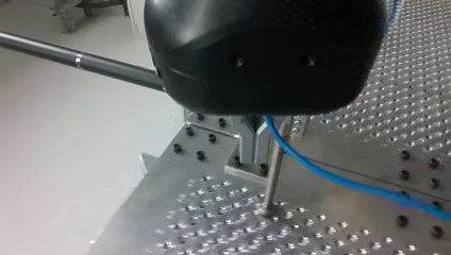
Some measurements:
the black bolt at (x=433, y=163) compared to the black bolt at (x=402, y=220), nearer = the black bolt at (x=402, y=220)
